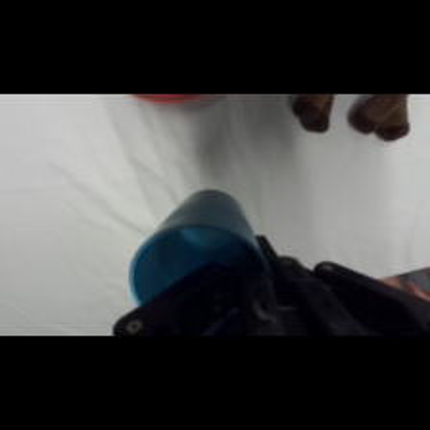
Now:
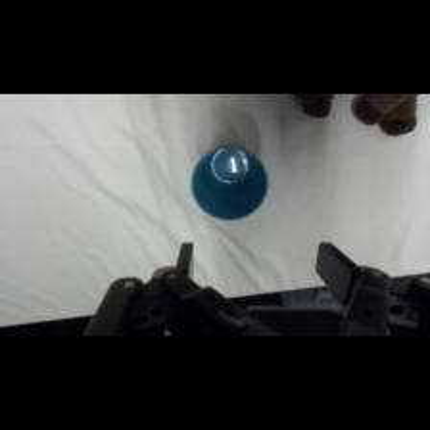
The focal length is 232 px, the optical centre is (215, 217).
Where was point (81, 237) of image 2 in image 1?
[101, 267]
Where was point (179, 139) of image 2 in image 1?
[189, 165]
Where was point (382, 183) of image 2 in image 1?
[385, 185]
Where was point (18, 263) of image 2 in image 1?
[40, 300]
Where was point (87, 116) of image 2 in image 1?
[102, 153]
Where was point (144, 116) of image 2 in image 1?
[156, 148]
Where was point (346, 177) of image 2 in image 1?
[350, 183]
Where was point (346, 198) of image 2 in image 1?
[353, 203]
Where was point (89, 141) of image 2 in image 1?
[105, 176]
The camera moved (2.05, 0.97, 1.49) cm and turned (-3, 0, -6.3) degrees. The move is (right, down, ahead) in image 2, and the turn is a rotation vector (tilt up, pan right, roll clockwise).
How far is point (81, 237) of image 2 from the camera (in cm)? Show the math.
Same point in image 1: (101, 267)
Lens distortion: small
With the camera's turn undone = (101, 267) rotated by (3, 0, 6.3) degrees = (98, 242)
Shift in x = 98 - 81 = 17 px
Pixels from centre = 98 - 215 = -117 px
Depth = (focal length * move right - pixels from centre * move ahead) / shift = (232 * 2.05 - (-117) * 1.49) / 17 = (475.6 - (-174.33)) / 17 = 649.93 / 17 = 38.2 cm
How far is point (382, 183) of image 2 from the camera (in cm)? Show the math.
Same point in image 1: (385, 185)
Lens distortion: small
With the camera's turn undone = (385, 185) rotated by (3, 0, 6.3) degrees = (389, 192)
Shift in y = 192 - 183 = 9 px, too small to triangulate
Depth: about 30.7 cm
